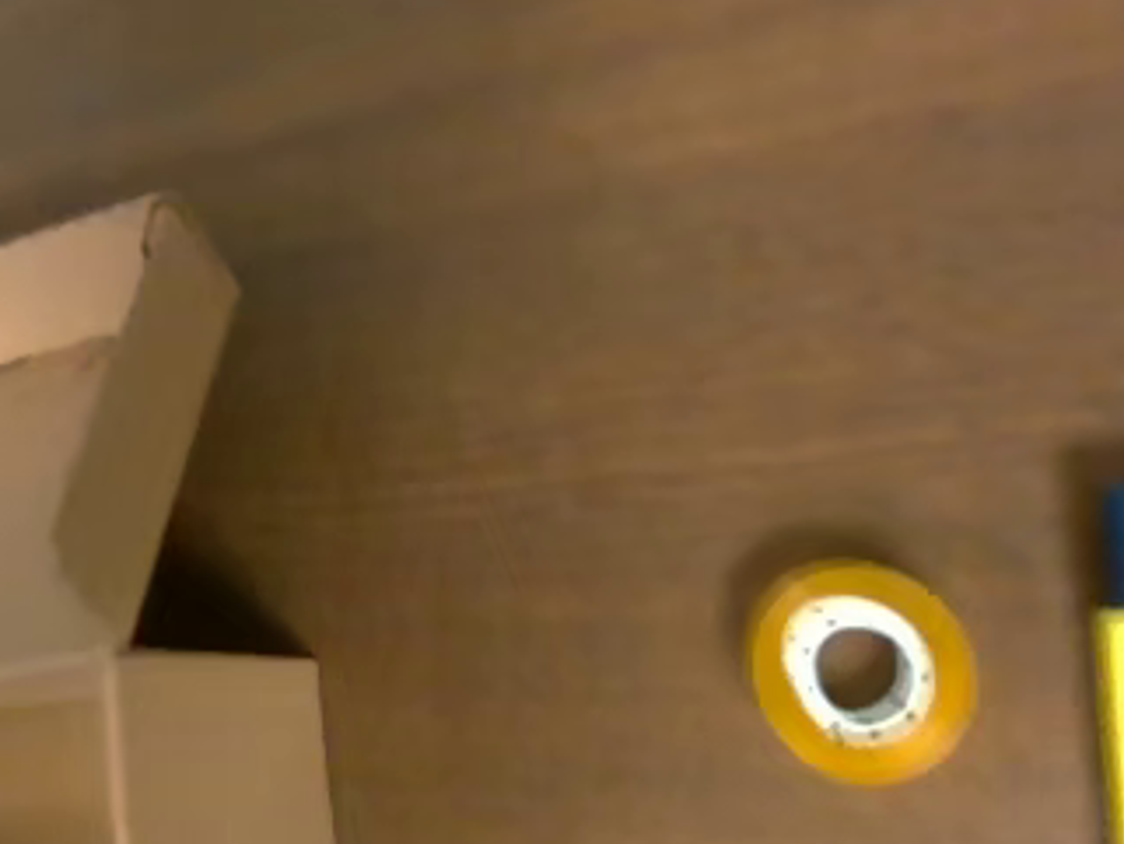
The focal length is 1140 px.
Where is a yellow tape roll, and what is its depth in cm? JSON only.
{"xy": [880, 744], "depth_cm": 28.7}
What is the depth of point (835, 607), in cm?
29.4
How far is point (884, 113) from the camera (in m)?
0.316
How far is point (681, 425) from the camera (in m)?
0.332
